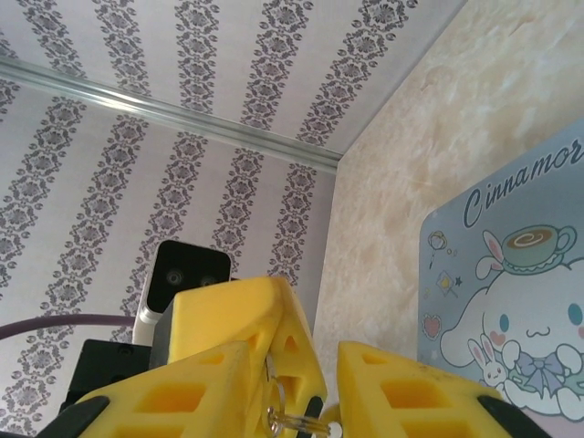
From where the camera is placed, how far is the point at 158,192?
769 millimetres

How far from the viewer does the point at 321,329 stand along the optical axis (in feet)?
2.165

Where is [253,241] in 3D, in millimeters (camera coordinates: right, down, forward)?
(-86, 41, 791)

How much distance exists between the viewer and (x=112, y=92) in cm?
78.5

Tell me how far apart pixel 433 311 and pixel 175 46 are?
2.076ft

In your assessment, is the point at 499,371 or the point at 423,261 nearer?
the point at 499,371

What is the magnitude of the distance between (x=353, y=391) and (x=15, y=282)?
2.578 ft

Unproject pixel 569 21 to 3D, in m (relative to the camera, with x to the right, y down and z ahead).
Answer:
(0.210, -0.152, 0.269)

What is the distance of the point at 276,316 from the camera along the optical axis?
10.1 centimetres

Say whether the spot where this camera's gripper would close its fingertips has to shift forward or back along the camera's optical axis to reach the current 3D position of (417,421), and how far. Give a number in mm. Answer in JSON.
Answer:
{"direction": "back", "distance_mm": 35}

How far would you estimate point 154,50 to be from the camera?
0.660 metres

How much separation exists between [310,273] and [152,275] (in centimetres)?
62.7

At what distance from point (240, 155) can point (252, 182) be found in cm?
7.0

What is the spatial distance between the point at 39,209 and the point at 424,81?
73.0cm

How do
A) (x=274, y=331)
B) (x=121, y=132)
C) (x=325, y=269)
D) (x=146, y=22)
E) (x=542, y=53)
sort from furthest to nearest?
(x=121, y=132)
(x=325, y=269)
(x=146, y=22)
(x=542, y=53)
(x=274, y=331)

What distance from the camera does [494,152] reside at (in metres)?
0.316

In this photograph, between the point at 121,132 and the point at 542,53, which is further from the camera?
the point at 121,132

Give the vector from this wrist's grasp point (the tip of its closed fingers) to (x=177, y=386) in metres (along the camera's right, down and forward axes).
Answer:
(-0.024, -0.002, -0.021)

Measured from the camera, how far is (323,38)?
0.570 m

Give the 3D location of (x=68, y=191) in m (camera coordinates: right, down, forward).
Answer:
(-0.454, -0.065, 0.724)

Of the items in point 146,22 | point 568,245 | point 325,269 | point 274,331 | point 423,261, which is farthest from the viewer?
point 325,269

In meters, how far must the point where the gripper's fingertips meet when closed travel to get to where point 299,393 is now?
0.026

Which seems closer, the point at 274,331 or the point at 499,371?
the point at 274,331

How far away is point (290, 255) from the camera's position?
0.801 meters

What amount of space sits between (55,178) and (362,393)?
83.4 cm

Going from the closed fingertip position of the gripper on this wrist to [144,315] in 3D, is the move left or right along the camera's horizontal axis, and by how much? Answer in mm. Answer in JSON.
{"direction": "left", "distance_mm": 77}

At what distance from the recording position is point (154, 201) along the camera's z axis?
76.2 centimetres
